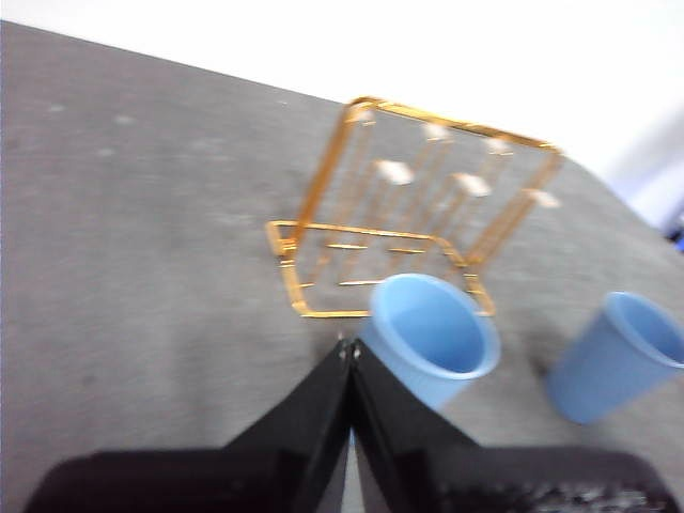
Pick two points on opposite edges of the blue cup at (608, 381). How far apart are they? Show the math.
Real size ≈ 12.7 cm
Edge pixels: (578, 422), (662, 310)
Apparent size = √((662 - 578)² + (422 - 310)²) = 140 px
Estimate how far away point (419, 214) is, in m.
0.631
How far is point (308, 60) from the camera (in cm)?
75.3
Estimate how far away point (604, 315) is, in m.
0.418
